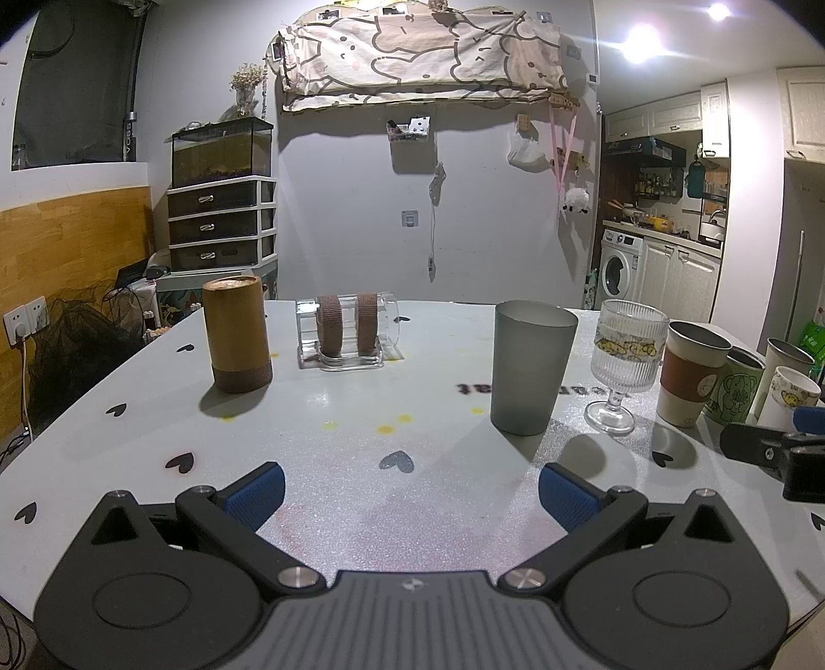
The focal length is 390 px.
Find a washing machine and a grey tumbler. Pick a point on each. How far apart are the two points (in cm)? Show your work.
Washing machine: pixel (623, 250), depth ≈ 264.2 cm
Grey tumbler: pixel (534, 333), depth ≈ 30.1 cm
Offset in the image plane ≈ 188.0 cm
Depth offset = 264.2 - 30.1 = 234.1 cm
Straight-line distance = √(offset in the image plane² + depth offset²) = √(188.0² + 234.1²) = 300.2 cm
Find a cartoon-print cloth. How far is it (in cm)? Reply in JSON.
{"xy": [479, 54], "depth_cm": 93.5}
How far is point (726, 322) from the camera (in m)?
1.568
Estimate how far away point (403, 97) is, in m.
1.011
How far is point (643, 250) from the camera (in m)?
2.386
